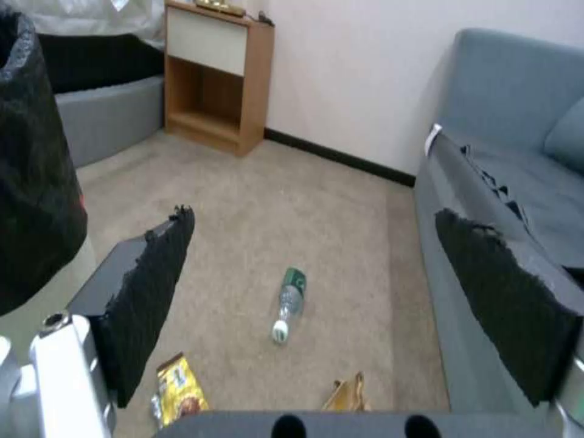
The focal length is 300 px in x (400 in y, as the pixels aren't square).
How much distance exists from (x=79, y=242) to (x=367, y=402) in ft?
1.72

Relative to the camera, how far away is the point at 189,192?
1.05 m

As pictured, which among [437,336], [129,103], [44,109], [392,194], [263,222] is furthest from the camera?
[392,194]

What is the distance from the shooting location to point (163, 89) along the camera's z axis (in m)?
1.39

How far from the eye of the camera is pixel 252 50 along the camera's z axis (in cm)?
127.7

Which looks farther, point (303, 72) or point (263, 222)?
point (303, 72)

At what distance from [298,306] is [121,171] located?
0.78m

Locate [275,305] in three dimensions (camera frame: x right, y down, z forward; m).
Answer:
(-0.043, 0.156, 0.724)

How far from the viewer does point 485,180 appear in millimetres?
664

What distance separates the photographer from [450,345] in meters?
0.64

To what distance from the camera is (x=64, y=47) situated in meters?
0.93

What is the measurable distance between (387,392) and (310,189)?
2.514 ft

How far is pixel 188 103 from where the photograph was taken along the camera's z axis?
60.00 inches

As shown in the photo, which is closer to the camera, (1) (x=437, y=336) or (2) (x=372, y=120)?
(1) (x=437, y=336)

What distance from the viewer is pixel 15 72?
270 millimetres

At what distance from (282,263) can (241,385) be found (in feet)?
1.10

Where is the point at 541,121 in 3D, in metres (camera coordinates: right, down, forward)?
(0.965, -0.290, 1.139)

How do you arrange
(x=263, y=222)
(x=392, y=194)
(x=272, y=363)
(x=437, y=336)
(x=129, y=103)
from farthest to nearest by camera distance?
(x=392, y=194)
(x=129, y=103)
(x=263, y=222)
(x=437, y=336)
(x=272, y=363)

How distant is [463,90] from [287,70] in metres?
0.82

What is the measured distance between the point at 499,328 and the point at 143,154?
1.32m

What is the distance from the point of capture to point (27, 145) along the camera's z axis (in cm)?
27.9

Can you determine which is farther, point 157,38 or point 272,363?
point 157,38

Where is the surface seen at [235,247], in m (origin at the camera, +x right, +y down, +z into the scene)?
(-0.167, 0.059, 0.861)
